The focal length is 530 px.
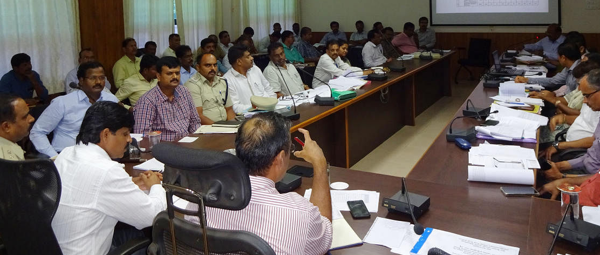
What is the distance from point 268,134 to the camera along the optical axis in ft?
5.10

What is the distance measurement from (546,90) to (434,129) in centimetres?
153

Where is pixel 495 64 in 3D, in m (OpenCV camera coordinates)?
(2.25, -0.73, 6.09)

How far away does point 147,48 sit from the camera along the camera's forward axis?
6.62 meters

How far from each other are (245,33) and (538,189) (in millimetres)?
6399

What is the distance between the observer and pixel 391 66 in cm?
612

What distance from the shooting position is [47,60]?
574 centimetres

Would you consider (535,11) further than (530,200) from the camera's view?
Yes

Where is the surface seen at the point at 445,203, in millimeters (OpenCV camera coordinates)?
(560, 293, 2027)

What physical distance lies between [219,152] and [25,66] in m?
4.62

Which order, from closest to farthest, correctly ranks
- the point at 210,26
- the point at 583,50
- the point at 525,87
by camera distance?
the point at 525,87 → the point at 583,50 → the point at 210,26

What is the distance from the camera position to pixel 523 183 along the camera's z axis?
2249 millimetres

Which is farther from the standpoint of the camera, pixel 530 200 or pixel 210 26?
pixel 210 26

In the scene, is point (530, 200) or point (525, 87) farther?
point (525, 87)

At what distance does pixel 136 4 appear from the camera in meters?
6.93

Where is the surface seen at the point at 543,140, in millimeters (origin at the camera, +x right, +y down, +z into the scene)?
(1747, 91, 3804)

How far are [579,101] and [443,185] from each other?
2.27 m

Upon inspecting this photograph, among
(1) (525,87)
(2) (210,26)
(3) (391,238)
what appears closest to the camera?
(3) (391,238)

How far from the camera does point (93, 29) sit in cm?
596

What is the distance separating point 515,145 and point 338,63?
331 cm

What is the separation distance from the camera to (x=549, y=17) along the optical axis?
28.1 ft

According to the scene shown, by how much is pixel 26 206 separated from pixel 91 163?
0.80ft

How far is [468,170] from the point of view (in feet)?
7.89
